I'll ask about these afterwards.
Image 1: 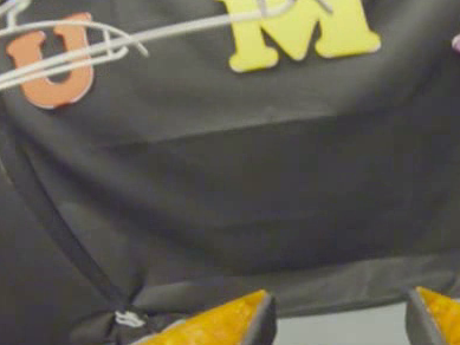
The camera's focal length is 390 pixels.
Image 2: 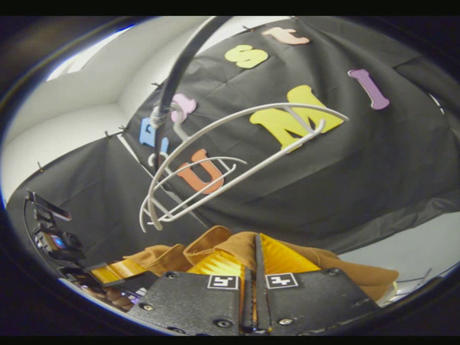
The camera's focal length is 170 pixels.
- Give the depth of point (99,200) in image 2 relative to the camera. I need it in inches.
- 41.9 inches
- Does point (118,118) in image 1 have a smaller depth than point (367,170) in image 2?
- no
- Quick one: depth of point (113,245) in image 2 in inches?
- 39.1 inches
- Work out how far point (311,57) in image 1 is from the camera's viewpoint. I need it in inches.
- 37.4 inches
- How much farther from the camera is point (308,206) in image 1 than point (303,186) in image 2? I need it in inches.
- 7.3 inches
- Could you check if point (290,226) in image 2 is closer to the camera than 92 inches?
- yes
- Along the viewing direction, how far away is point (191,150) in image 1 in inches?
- 46.1 inches
